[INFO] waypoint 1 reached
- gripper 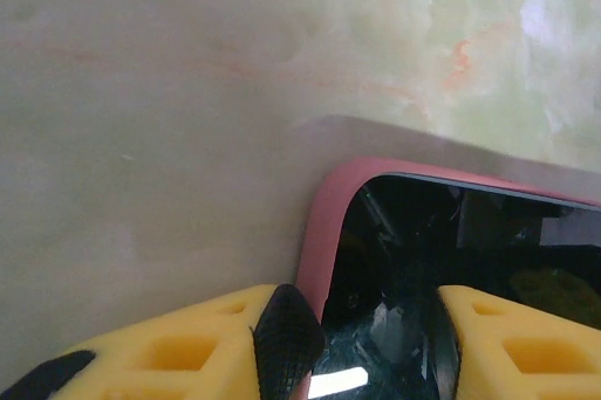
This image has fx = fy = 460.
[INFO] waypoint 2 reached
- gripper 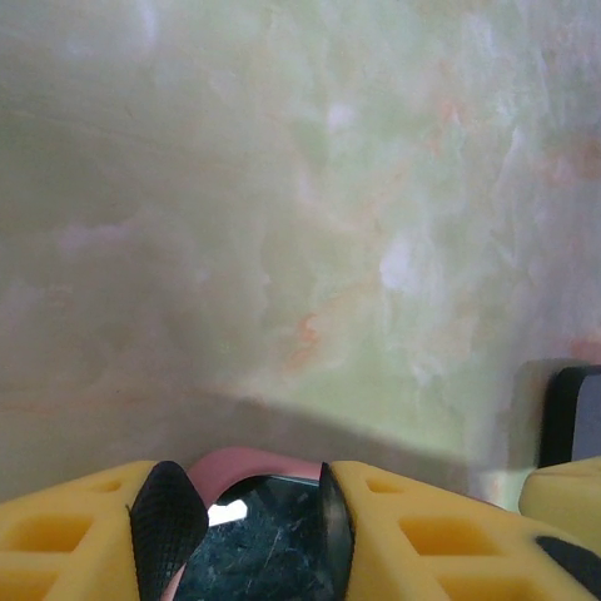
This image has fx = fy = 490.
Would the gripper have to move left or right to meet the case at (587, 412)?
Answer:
right
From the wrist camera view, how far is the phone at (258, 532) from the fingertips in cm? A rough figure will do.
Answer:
~2 cm
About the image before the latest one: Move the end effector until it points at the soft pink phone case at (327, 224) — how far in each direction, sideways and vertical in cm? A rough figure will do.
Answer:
1 cm to the left, then 1 cm up
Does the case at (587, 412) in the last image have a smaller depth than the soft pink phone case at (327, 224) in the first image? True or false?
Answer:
false
